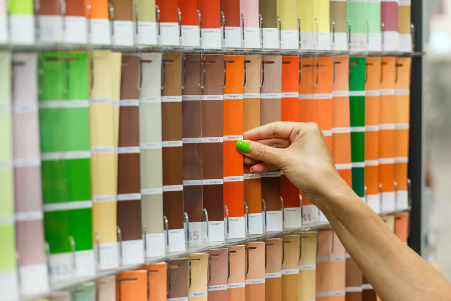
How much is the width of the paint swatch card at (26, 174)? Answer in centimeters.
2.1 cm
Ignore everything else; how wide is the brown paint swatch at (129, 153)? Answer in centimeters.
1.9 cm
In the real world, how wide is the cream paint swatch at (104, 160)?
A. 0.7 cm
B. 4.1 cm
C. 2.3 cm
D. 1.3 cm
C.
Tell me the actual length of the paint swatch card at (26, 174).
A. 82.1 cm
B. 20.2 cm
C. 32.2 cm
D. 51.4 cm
B.
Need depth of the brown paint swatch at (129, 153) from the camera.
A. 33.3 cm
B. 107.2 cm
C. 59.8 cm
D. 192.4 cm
C.
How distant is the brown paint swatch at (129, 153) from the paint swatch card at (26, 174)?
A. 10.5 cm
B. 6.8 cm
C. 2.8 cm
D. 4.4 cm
A.
